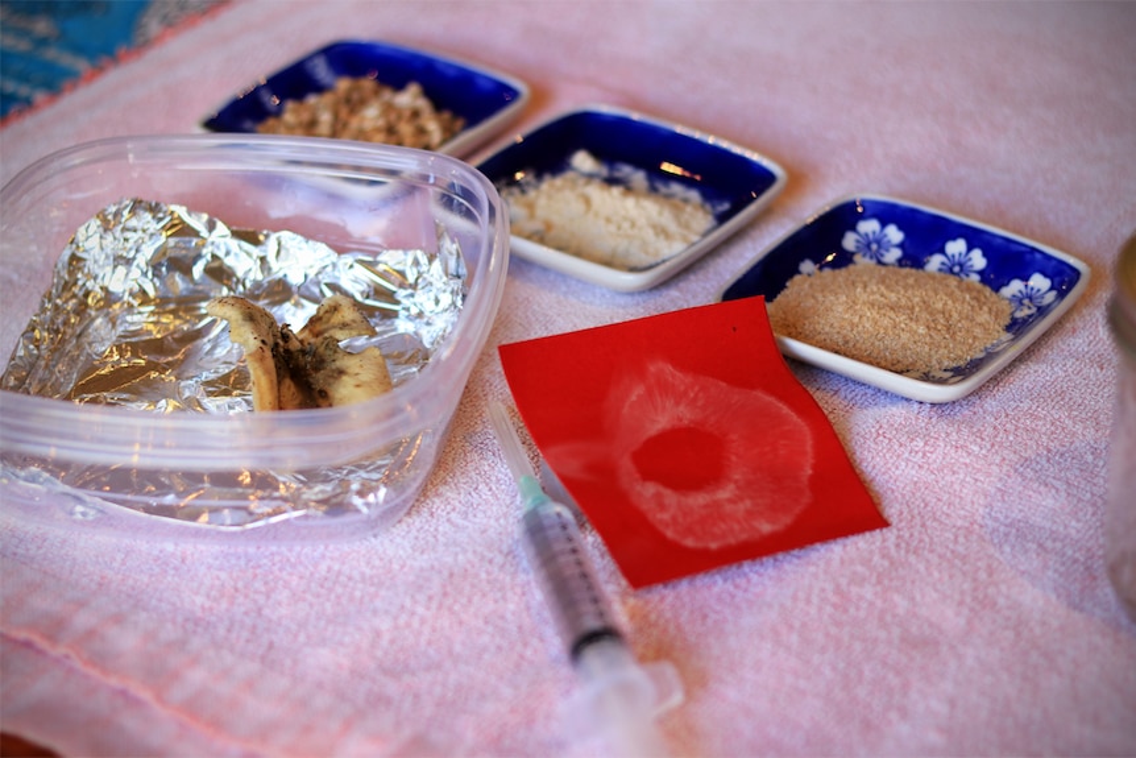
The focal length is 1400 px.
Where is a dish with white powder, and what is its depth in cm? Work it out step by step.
Position in the image: (626, 195)
Opposite edges: (502, 195), (779, 190)
Span in the image = sqrt((779 - 502)**2 + (195 - 190)**2) = 277 px
Real span ~ 9.2 cm
Distance from the camera = focal length * real span / span in the image = 1400 * 9.2 / 277 = 46.5 cm
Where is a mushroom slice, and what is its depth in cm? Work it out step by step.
Position in the image: (253, 344)
Opposite edges: (233, 297), (278, 409)
Span in the image = sqrt((278 - 233)**2 + (409 - 297)**2) = 121 px
Real span ~ 3.1 cm
Distance from the camera = focal length * real span / span in the image = 1400 * 3.1 / 121 = 35.9 cm
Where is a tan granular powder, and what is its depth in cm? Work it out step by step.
Position in the image: (892, 317)
Opposite edges: (768, 306), (1006, 324)
Span in the image = sqrt((1006 - 768)**2 + (324 - 306)**2) = 239 px
Real span ~ 6.7 cm
Distance from the camera = focal length * real span / span in the image = 1400 * 6.7 / 239 = 39.2 cm
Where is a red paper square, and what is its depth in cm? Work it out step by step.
Position in the image: (688, 440)
Opposite edges: (501, 356), (886, 525)
Span in the image = sqrt((886 - 501)**2 + (525 - 356)**2) = 420 px
Real span ~ 10.7 cm
Distance from the camera = focal length * real span / span in the image = 1400 * 10.7 / 420 = 35.7 cm
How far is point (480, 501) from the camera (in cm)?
36.0
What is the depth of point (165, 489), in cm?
35.4
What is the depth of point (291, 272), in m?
0.419
